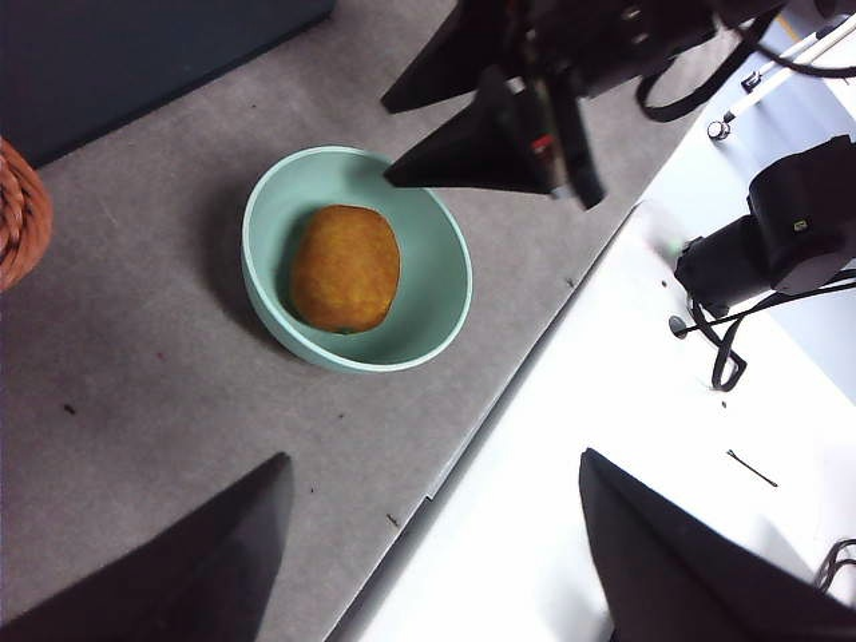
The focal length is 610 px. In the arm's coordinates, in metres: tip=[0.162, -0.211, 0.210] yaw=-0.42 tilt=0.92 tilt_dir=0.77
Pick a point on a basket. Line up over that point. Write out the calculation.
Basket: pixel (24, 201)
Spot straight below the gripper: (255, 562)
Error right in the image ≈ -0.113 m
Error up in the image ≈ 0.111 m
Image right, in the arm's axes = (cos(yaw), sin(yaw)) = (cos(-0.42), sin(-0.42)) = (0.913, -0.408)
Image up, in the arm's axes = (-sin(yaw), cos(yaw)) = (0.408, 0.913)
Move = error right * image right + error up * image up = -0.113 * (0.913, -0.408) + 0.111 * (0.408, 0.913) = (-0.058, 0.147) m
New position = tip + move = (0.162, -0.211) + (-0.058, 0.147) = (0.104, -0.064) m
Length of the move = sqrt((-0.058)^2 + 0.147^2) = 0.158 m
Lined up before moving (within 0.02 m)? 0.158 >= 0.02, so no
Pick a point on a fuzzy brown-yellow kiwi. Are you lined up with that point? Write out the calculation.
Fuzzy brown-yellow kiwi: pixel (345, 266)
Spot straight below the gripper: (255, 562)
Error right in the image ≈ 0.017 m
Error up in the image ≈ 0.134 m
Image right, in the arm's axes = (cos(yaw), sin(yaw)) = (cos(-0.42), sin(-0.42)) = (0.913, -0.408)
Image up, in the arm's axes = (-sin(yaw), cos(yaw)) = (0.408, 0.913)
Move = error right * image right + error up * image up = 0.017 * (0.913, -0.408) + 0.134 * (0.408, 0.913) = (0.070, 0.115) m
New position = tip + move = (0.162, -0.211) + (0.070, 0.115) = (0.232, -0.096) m
Length of the move = sqrt(0.070^2 + 0.115^2) = 0.135 m
Lined up (within 0.02 m)? 0.135 >= 0.02, so no
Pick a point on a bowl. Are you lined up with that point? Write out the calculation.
Bowl: pixel (316, 177)
Spot straight below the gripper: (255, 562)
Error right in the image ≈ -0.003 m
Error up in the image ≈ 0.187 m
Image right, in the arm's axes = (cos(yaw), sin(yaw)) = (cos(-0.42), sin(-0.42)) = (0.913, -0.408)
Image up, in the arm's axes = (-sin(yaw), cos(yaw)) = (0.408, 0.913)
Move = error right * image right + error up * image up = -0.003 * (0.913, -0.408) + 0.187 * (0.408, 0.913) = (0.074, 0.172) m
New position = tip + move = (0.162, -0.211) + (0.074, 0.172) = (0.236, -0.039) m
Length of the move = sqrt(0.074^2 + 0.172^2) = 0.187 m
Lined up (within 0.02 m)? 0.187 >= 0.02, so no
